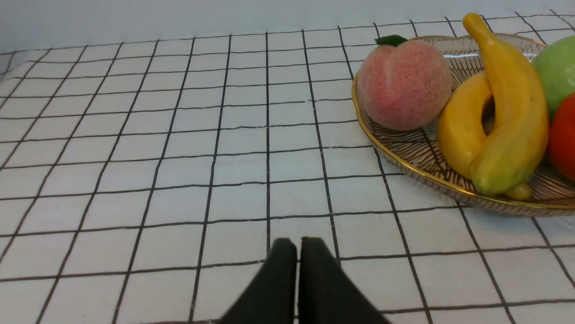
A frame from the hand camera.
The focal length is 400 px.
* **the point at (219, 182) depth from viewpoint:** 33.9 centimeters
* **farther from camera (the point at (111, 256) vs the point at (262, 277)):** The point at (111, 256)
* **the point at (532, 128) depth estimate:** 28.4 centimeters
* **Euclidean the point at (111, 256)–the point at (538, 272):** 28.8 centimeters
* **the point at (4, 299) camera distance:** 26.5 centimeters
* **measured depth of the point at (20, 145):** 38.4 centimeters
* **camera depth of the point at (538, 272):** 26.6 centimeters
